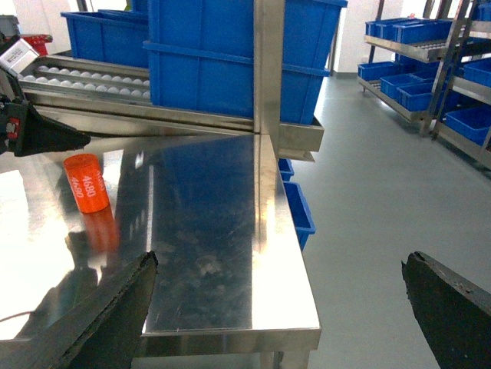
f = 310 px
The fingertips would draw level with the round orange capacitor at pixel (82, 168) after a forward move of 32 cm.
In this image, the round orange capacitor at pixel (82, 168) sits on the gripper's left.
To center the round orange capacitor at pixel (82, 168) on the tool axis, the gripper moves 26 cm to the left and 12 cm down.
